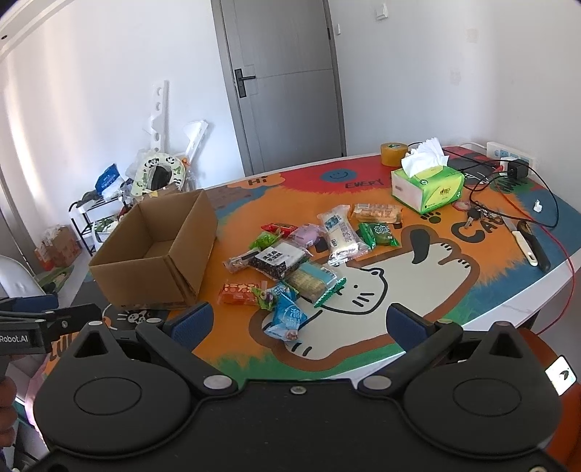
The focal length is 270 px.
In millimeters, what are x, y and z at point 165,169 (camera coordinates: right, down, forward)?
(-951, -503, 1723)

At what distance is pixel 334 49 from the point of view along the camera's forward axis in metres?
1.749

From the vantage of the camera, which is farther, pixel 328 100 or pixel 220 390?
pixel 328 100

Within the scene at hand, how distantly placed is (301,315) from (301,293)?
0.151 ft

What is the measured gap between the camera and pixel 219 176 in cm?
213.0

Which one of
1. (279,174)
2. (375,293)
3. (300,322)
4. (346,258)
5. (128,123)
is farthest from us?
(128,123)

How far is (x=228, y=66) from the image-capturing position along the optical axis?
1.682 meters

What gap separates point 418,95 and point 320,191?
0.851 m

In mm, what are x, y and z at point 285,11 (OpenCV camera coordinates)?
(-99, -1737, 1511)

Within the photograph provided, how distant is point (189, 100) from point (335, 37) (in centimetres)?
122.0

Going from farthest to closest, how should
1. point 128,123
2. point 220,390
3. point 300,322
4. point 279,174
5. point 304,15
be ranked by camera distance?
point 128,123, point 304,15, point 279,174, point 300,322, point 220,390

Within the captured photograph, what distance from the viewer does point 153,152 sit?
163.3cm

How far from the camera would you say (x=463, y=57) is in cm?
66.9

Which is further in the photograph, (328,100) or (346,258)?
(328,100)

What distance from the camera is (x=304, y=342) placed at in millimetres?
303

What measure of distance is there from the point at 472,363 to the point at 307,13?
2322 millimetres

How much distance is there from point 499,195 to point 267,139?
1.851m

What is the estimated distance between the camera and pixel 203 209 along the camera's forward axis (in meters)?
0.444

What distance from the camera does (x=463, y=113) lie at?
0.795 m

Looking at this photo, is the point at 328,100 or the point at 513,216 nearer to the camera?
the point at 513,216

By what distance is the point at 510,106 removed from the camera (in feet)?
1.866

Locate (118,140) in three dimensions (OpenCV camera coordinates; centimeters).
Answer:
(-146.3, -80.8, 173.7)

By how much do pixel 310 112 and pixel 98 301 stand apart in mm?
2037
